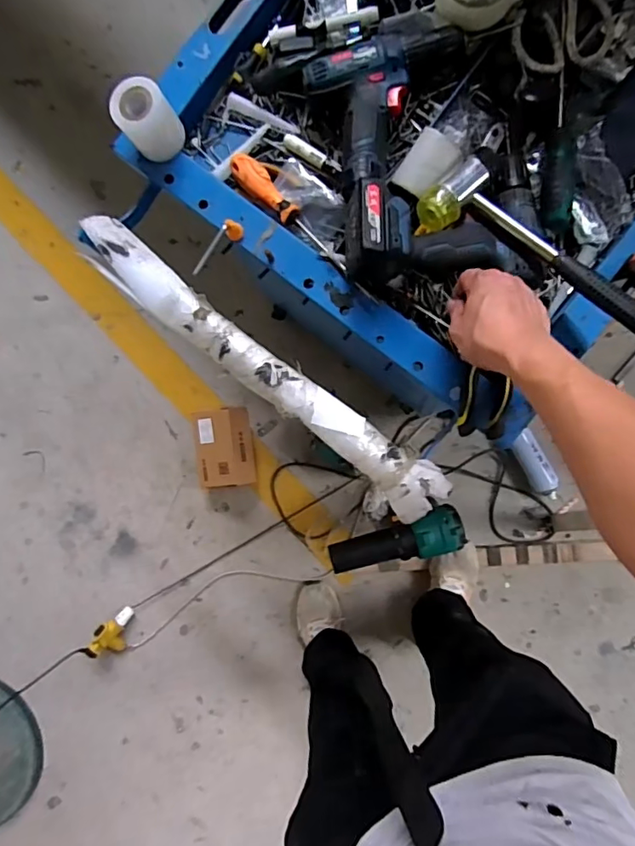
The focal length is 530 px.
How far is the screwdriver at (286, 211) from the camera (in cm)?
61.1
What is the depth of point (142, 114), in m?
0.566
